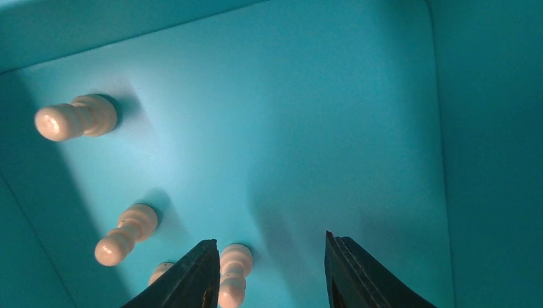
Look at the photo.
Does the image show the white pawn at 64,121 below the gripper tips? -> No.
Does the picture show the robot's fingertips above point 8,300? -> Yes.
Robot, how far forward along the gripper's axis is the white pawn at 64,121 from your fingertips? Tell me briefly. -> 0.9 cm.
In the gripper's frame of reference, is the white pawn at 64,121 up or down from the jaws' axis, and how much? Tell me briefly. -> You'd move 4.5 cm up.
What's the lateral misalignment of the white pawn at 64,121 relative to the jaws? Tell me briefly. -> Roughly 6.8 cm to the left.
